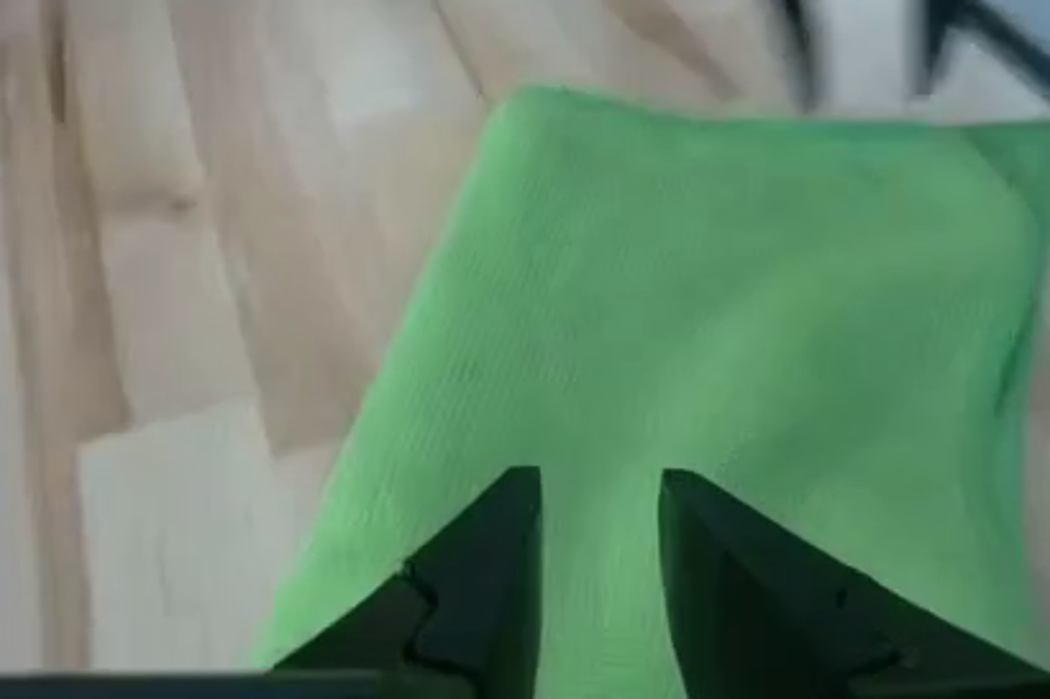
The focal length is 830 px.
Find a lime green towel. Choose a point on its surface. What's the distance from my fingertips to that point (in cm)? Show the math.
Where the fingertips would meet: at (603, 503), depth ≈ 11.0 cm
Lime green towel: at (728, 295), depth ≈ 22.2 cm
Forward = object depth − fingertip depth = 22.2 − 11.0 = 11.2 cm
Right of the fingertips ≈ 4.4 cm
Down from the fingertips ≈ -3.6 cm
Straight-line distance = √(forward² + right² + down²) = √(11.2² + 4.4² + (-3.6)²) = 12.6 cm
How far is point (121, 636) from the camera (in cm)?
17.1
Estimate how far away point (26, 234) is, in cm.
23.7
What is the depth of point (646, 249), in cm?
23.1
